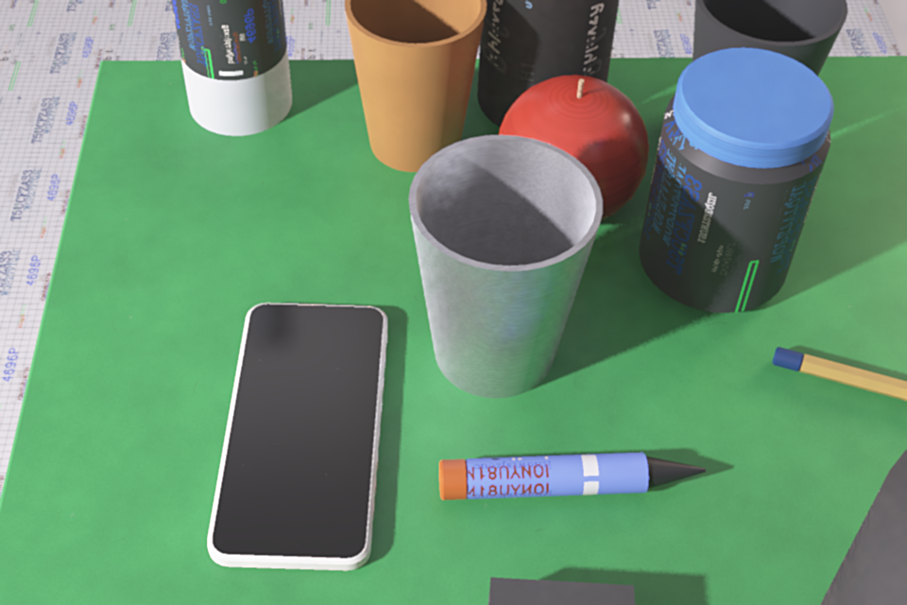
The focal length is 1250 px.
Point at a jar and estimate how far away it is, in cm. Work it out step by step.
Location: (734, 179)
Edge pixels: (688, 306), (773, 52)
Apparent size = sqrt((773 - 688)^2 + (306 - 52)^2) = 268 px
Actual size: about 13.1 cm
Distance = focal length * actual size / apparent size = 1250 * 13.1 / 268 = 61.1 cm
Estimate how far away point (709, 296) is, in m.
0.62
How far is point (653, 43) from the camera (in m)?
2.15
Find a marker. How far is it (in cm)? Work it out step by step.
Location: (557, 475)
Edge pixels: (439, 480), (704, 470)
Apparent size = sqrt((704 - 439)^2 + (480 - 470)^2) = 265 px
Actual size: about 12.0 cm
Distance = focal length * actual size / apparent size = 1250 * 12.0 / 265 = 56.6 cm
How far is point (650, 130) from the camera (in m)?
0.73
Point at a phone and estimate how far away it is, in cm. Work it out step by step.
Location: (302, 440)
Edge pixels: (227, 430), (378, 442)
Apparent size = sqrt((378 - 227)^2 + (442 - 430)^2) = 151 px
Actual size: about 7.0 cm
Distance = focal length * actual size / apparent size = 1250 * 7.0 / 151 = 57.9 cm
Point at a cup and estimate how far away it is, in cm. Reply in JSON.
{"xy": [414, 76], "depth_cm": 64.2}
